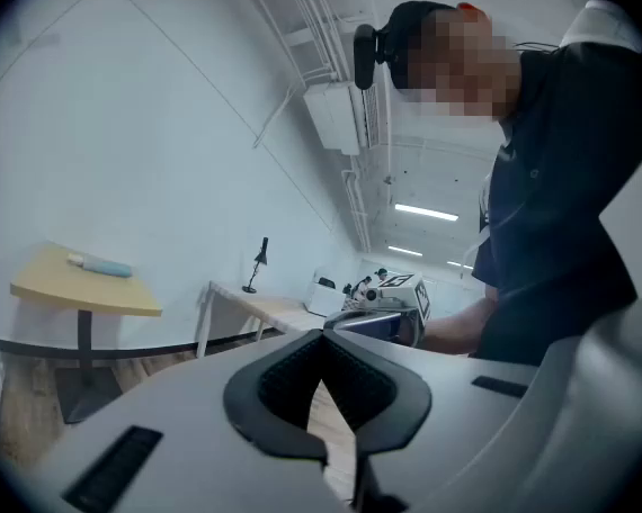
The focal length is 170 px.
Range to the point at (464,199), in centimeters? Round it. 317 cm
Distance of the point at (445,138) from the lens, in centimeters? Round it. 182 cm
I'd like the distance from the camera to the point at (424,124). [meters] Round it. 1.76 m
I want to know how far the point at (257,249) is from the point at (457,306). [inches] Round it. 295 in
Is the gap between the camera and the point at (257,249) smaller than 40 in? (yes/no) no
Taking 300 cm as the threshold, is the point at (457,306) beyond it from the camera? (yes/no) yes
